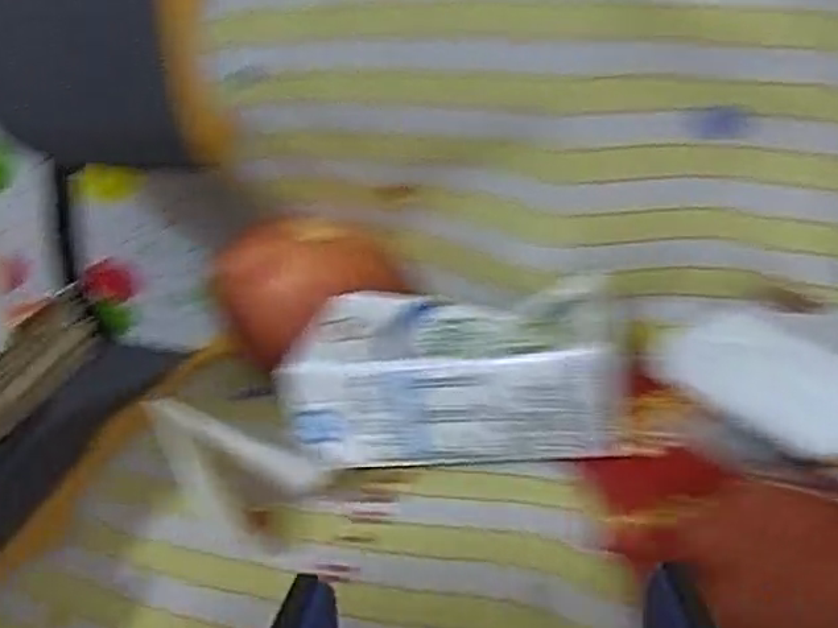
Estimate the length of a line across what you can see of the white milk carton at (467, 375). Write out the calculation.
Real size ≈ 11.8 cm
Edges: (276, 386), (625, 367)
Size in pixels = √((625 − 276)² + (386 − 367)²) = 350 px
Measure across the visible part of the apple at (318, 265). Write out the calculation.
Real size ≈ 7.4 cm
Edges: (221, 321), (371, 235)
Size in pixels = √((371 − 221)² + (321 − 235)²) = 173 px
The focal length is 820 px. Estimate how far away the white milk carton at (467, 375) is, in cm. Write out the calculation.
Distance from the camera = focal length × real size / size in pixels = 820 × 11.8 / 350 = 27.6 cm
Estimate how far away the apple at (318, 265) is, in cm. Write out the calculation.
Distance from the camera = focal length × real size / size in pixels = 820 × 7.4 / 173 = 35.1 cm
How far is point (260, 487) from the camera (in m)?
0.289
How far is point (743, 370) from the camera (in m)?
0.265
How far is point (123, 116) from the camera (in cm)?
35.0
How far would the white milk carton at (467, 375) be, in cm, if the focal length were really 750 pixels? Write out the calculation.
Distance from the camera = focal length × real size / size in pixels = 750 × 11.8 / 350 = 25.3 cm
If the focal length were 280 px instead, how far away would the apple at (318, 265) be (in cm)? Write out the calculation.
Distance from the camera = focal length × real size / size in pixels = 280 × 7.4 / 173 = 12.0 cm
